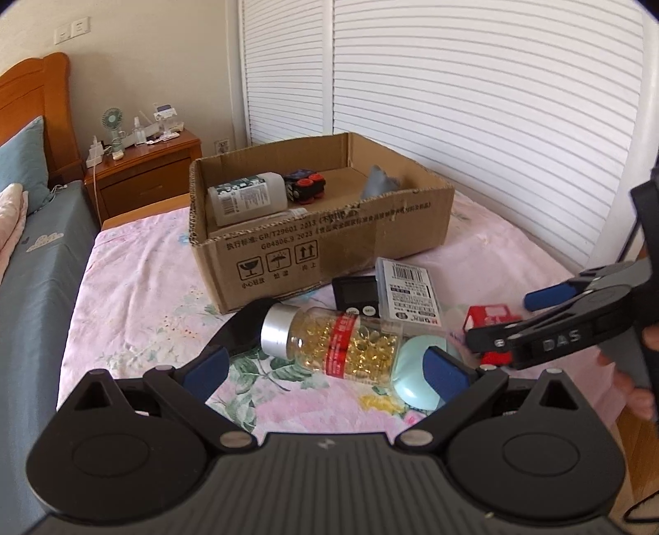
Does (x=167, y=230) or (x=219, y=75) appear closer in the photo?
(x=167, y=230)

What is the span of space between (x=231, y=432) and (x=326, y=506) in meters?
0.030

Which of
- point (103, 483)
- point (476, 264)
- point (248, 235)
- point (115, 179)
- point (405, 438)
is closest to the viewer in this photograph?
point (103, 483)

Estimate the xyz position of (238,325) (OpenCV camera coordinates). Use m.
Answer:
(-0.069, 0.039, 0.235)

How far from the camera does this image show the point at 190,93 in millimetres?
1165

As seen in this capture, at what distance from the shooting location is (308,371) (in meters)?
0.216

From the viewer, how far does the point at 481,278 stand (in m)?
0.287

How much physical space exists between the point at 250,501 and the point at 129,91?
1.539 meters

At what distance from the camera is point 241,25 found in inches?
40.59

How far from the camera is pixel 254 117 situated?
129.8 centimetres

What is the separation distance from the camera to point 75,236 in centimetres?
63.7

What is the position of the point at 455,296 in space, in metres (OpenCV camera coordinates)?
(0.121, 0.019, 0.269)

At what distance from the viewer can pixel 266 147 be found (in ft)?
1.355

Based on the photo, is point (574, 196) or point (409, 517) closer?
point (409, 517)

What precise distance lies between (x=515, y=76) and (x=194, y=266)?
0.563 metres

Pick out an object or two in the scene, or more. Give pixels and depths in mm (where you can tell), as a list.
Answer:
- white bottle (247, 198): 313 mm
- wooden nightstand (144, 173): 927 mm
- black timer (355, 294): 263 mm
- red toy train (492, 319)
- cardboard box (330, 251): 261 mm
- barcoded pack (410, 294): 250 mm

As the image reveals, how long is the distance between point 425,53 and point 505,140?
0.793 feet

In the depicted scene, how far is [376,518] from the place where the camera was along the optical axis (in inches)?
1.51
